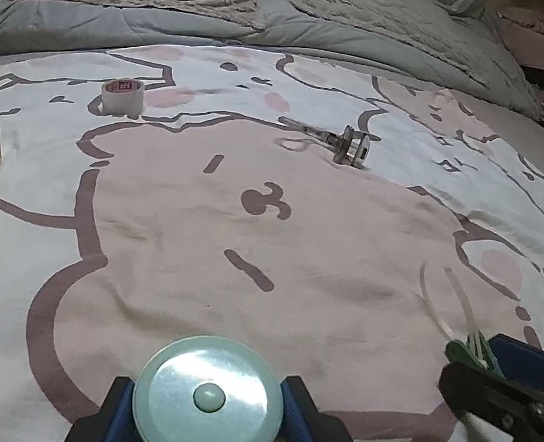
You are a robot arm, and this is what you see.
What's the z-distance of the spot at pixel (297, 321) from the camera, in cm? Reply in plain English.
The distance between the lens and the spot at pixel (297, 321) is 15.4 centimeters.

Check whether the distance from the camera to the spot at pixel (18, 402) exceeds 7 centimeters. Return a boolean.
true

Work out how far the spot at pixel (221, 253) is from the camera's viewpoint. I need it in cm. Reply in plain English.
The distance from the camera to the spot at pixel (221, 253) is 18.1 centimeters.

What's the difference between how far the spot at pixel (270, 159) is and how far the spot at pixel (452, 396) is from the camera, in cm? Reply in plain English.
Depth-wise, the spot at pixel (270, 159) exceeds the spot at pixel (452, 396) by 15.3 centimeters.

